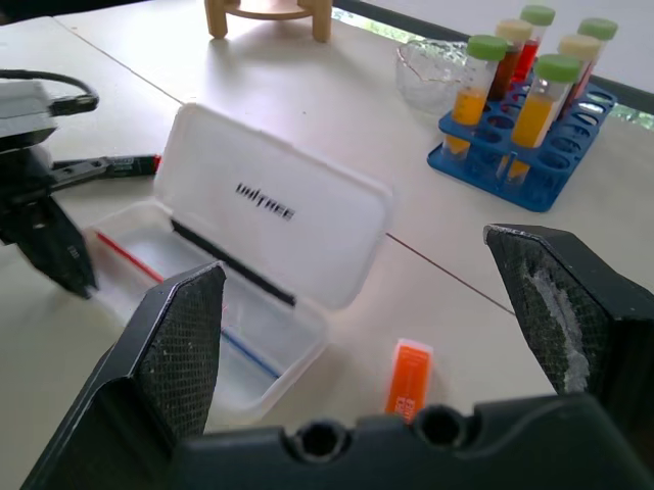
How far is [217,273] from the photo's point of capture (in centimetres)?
10.1

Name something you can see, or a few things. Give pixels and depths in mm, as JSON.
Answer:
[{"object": "red marker", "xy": [114, 163], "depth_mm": 363}]

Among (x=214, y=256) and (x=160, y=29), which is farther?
(x=160, y=29)

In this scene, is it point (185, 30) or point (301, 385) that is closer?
point (301, 385)

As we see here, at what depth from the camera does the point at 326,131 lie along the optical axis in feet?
1.55

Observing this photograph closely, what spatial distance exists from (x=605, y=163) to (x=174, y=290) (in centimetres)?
55.6

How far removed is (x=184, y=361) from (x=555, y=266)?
70 millimetres

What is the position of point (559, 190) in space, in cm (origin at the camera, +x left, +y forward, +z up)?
(-22.5, 38.1, 5.1)

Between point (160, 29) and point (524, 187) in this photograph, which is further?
point (160, 29)

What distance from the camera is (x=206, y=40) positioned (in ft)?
2.07

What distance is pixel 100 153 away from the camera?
390mm

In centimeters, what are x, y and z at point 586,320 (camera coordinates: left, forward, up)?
(-4.2, 6.3, -1.2)

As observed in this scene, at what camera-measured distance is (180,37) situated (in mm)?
628

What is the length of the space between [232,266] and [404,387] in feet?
0.49

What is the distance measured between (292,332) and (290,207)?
0.08 metres

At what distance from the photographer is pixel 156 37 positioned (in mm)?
618

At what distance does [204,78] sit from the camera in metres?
0.54

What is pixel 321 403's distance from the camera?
9.36 inches
